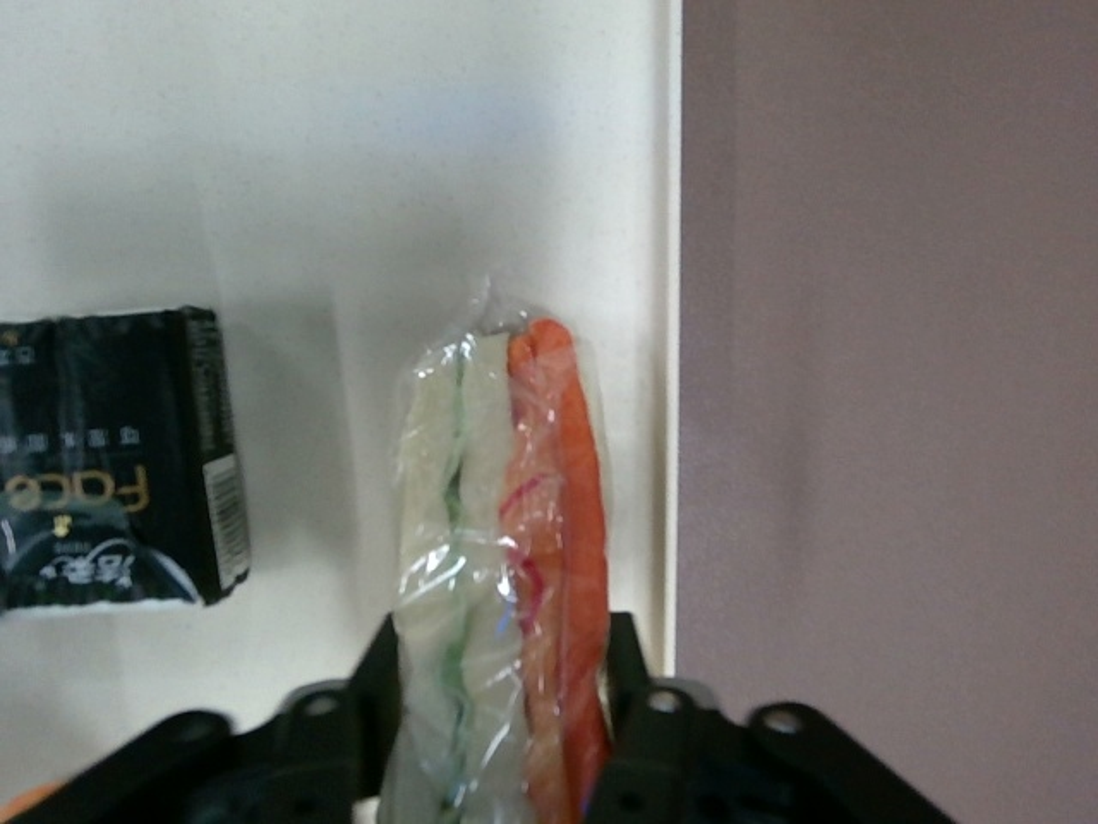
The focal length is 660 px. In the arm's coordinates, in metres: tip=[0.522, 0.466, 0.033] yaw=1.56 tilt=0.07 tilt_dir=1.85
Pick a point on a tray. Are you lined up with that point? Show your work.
Tray: at (343, 172)
Spot straight below the gripper: (515, 640)
Gap right in the picture: about -0.043 m
Gap up in the picture: about 0.116 m
Picture right, in the arm's axes = (cos(yaw), sin(yaw)) = (cos(1.56), sin(1.56)) = (0.011, 1.000)
Picture up, in the arm's axes = (-sin(yaw), cos(yaw)) = (-1.000, 0.011)
Move = gap right * picture right + gap up * picture up = -0.043 * (0.011, 1.000) + 0.116 * (-1.000, 0.011) = (-0.116, -0.042) m
Target = tip + move = (0.522, 0.466) + (-0.116, -0.042) = (0.406, 0.424) m
Length of the move = sqrt((-0.116)^2 + (-0.042)^2) = 0.123 m
Lined up (within 0.02 m)? 0.123 >= 0.02, so no
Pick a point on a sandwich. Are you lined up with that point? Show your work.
Sandwich: at (498, 515)
Spot straight below the gripper: (515, 640)
Gap right in the picture: about -0.003 m
Gap up in the picture: about 0.031 m
Picture right, in the arm's axes = (cos(yaw), sin(yaw)) = (cos(1.56), sin(1.56)) = (0.011, 1.000)
Picture up, in the arm's axes = (-sin(yaw), cos(yaw)) = (-1.000, 0.011)
Move = gap right * picture right + gap up * picture up = -0.003 * (0.011, 1.000) + 0.031 * (-1.000, 0.011) = (-0.031, -0.003) m
Target = tip + move = (0.522, 0.466) + (-0.031, -0.003) = (0.491, 0.463) m
Length of the move = sqrt((-0.031)^2 + (-0.003)^2) = 0.031 m
Lined up (within 0.02 m)? 0.031 >= 0.02, so no
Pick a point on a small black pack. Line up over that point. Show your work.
Small black pack: at (103, 455)
Spot straight below the gripper: (515, 640)
Gap right in the picture: about -0.093 m
Gap up in the picture: about 0.045 m
Picture right, in the arm's axes = (cos(yaw), sin(yaw)) = (cos(1.56), sin(1.56)) = (0.011, 1.000)
Picture up, in the arm's axes = (-sin(yaw), cos(yaw)) = (-1.000, 0.011)
Move = gap right * picture right + gap up * picture up = -0.093 * (0.011, 1.000) + 0.045 * (-1.000, 0.011) = (-0.046, -0.093) m
Target = tip + move = (0.522, 0.466) + (-0.046, -0.093) = (0.476, 0.373) m
Length of the move = sqrt((-0.046)^2 + (-0.093)^2) = 0.104 m
Lined up to begin with (within 0.02 m)? 0.104 >= 0.02, so no
